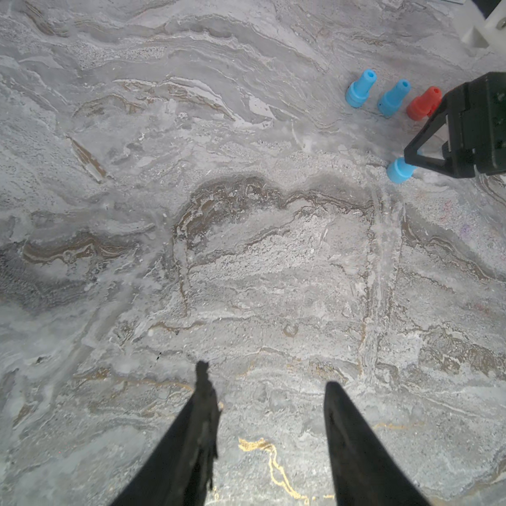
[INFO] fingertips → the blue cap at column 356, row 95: 35.2 cm
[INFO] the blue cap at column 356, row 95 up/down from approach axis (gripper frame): up by 7.6 cm
